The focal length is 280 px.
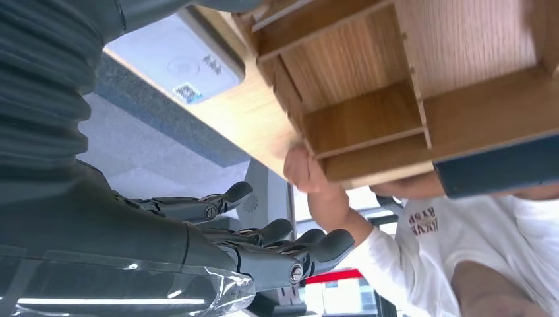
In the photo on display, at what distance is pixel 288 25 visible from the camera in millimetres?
213

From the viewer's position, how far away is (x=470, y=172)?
382 mm

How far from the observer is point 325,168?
293mm

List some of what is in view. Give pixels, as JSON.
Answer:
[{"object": "pale grey rectangular card reader", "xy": [178, 63]}]

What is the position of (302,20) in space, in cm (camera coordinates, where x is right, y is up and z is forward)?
(1.7, 10.4, 20.7)

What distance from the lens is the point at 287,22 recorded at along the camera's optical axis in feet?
0.700

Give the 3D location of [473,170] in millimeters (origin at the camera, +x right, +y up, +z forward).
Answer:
(263, -10, 380)

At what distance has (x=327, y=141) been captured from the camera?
0.905 ft

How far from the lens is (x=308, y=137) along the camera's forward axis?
27.9 centimetres

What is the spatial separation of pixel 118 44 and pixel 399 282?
0.738m

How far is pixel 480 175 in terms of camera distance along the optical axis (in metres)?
0.378

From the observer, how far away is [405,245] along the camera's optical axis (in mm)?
748
